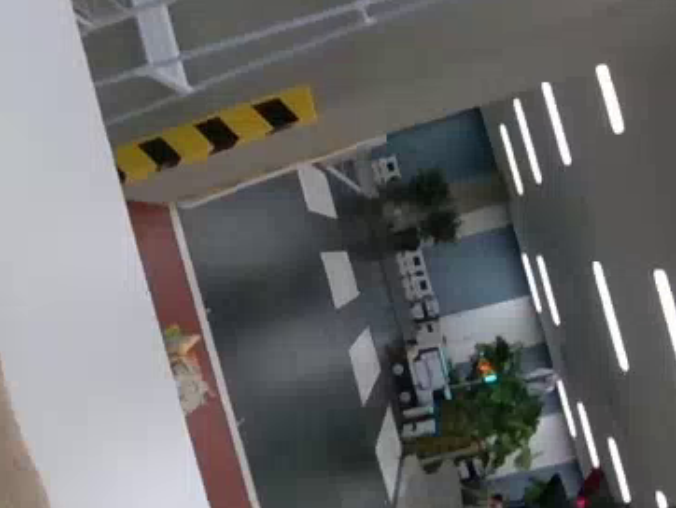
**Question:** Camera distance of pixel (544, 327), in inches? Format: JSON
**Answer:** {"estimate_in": 486.4}

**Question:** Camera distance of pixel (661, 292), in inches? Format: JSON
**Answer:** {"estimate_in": 240.6}

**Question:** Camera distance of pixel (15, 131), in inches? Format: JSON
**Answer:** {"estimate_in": 17.0}

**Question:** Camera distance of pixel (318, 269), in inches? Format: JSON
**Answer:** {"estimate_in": 250.6}

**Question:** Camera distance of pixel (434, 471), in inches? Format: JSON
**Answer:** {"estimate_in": 365.2}

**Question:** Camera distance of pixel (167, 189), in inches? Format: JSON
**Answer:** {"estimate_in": 105.9}

